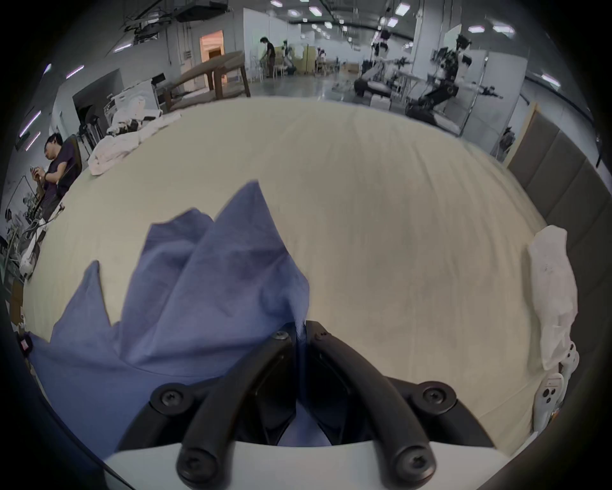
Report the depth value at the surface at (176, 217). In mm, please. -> About 171 millimeters.
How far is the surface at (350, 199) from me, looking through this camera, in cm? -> About 19.9 centimeters.
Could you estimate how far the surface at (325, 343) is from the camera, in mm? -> About 78 millimeters.
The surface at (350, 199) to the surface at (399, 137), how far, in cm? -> About 28.3 centimeters.
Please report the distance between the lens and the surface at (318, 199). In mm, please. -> About 197 millimeters.
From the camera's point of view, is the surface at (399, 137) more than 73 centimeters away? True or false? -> False.
